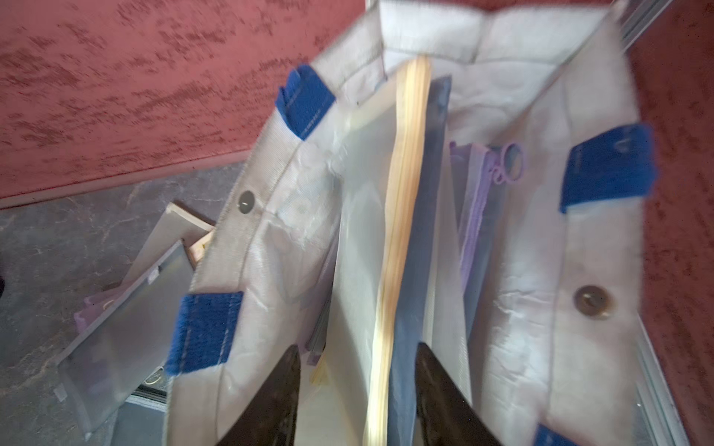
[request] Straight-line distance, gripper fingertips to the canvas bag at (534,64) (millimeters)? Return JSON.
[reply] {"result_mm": 207}
